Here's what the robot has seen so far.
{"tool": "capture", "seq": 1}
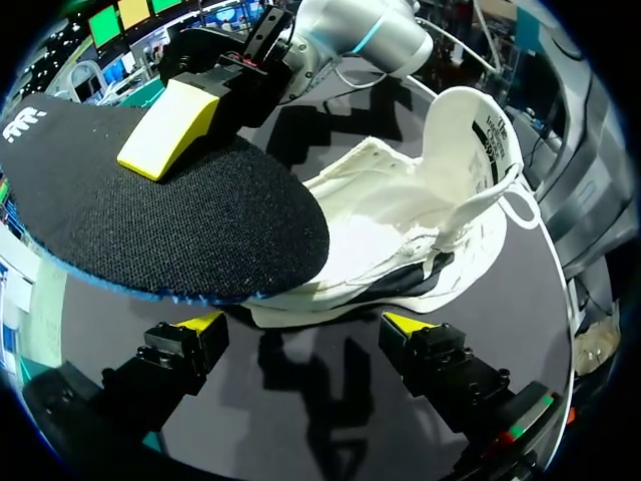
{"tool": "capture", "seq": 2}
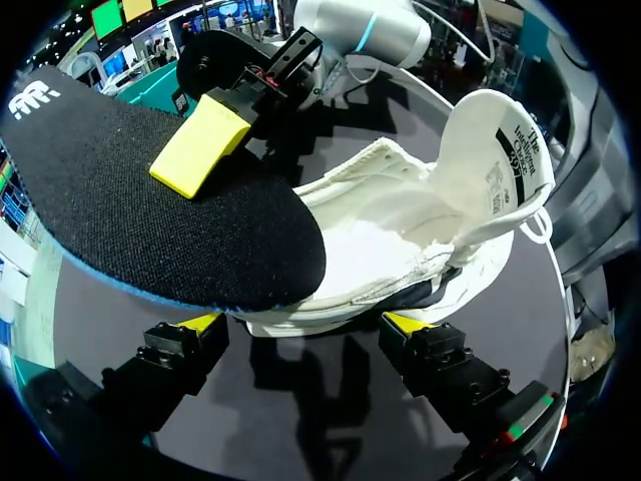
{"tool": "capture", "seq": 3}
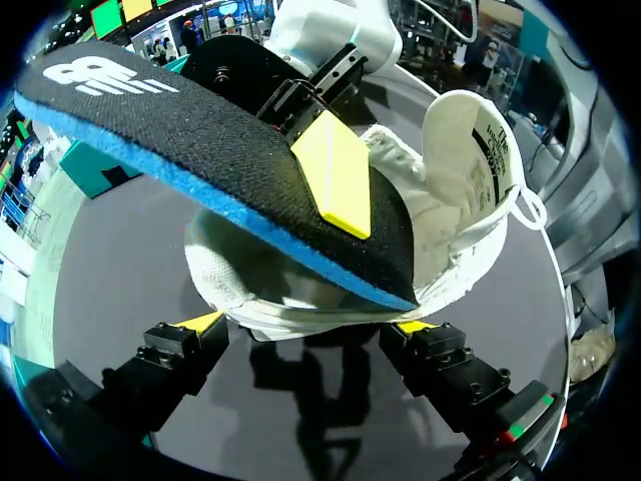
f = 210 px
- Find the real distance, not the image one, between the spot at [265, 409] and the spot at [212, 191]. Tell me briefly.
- Around 7.3 inches.
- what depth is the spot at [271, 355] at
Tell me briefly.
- It's roughly 6.3 inches from the lens.
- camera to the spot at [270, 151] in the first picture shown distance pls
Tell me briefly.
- I'd estimate 11.8 inches.
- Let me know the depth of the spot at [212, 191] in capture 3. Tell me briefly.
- 1.4 inches, roughly.
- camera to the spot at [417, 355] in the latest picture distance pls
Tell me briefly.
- Maybe 2.7 inches.
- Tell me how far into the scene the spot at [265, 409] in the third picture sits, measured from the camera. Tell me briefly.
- The camera is 5.3 inches from the spot at [265, 409] in the third picture.
